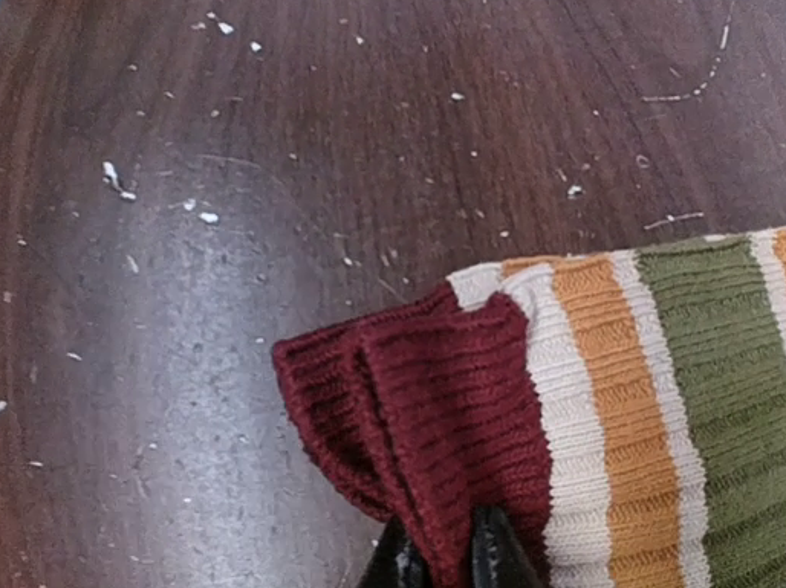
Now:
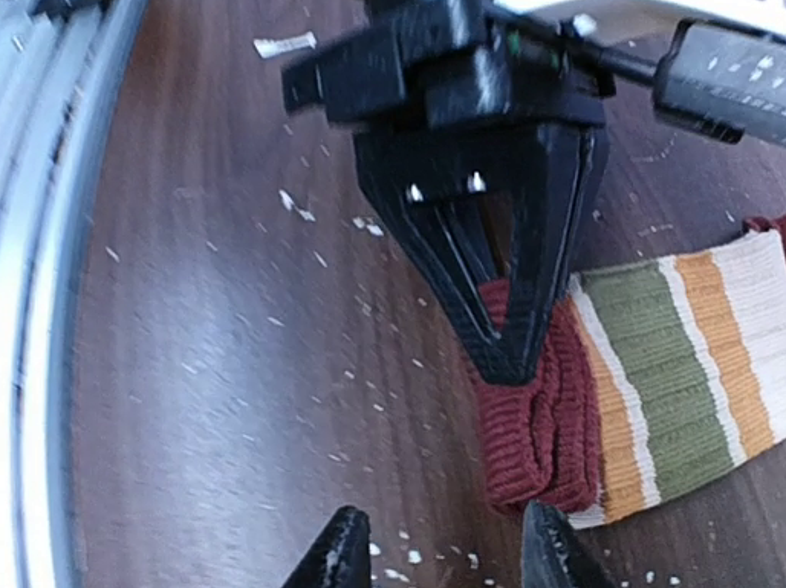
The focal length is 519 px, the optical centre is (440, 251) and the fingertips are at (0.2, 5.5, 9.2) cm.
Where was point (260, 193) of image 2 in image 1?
[83, 163]
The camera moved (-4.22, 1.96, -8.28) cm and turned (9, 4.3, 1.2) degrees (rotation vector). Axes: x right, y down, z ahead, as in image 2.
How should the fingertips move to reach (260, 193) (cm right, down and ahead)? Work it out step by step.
Same point in image 1: (83, 163)
Lens distortion: too large to triangulate
Depth: about 20.4 cm
Right of the camera: about -7.4 cm
Down from the camera: about -2.4 cm
From the fingertips = (right, down, depth) - fingertips = (-7.4, -2.4, 20.4) - (0.2, 5.5, 9.2) = (-7.6, -7.9, 11.2) cm
Is that point where the fingertips would close? no
